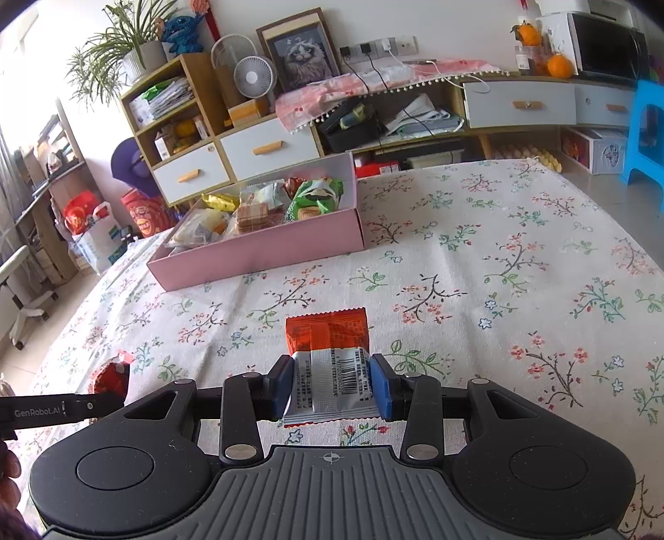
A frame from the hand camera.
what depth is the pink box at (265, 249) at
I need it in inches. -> 11.7
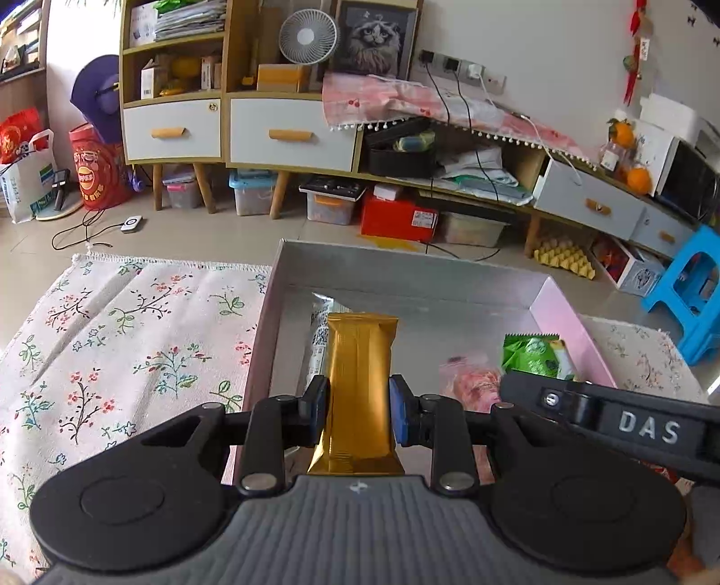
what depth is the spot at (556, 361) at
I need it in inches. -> 7.8
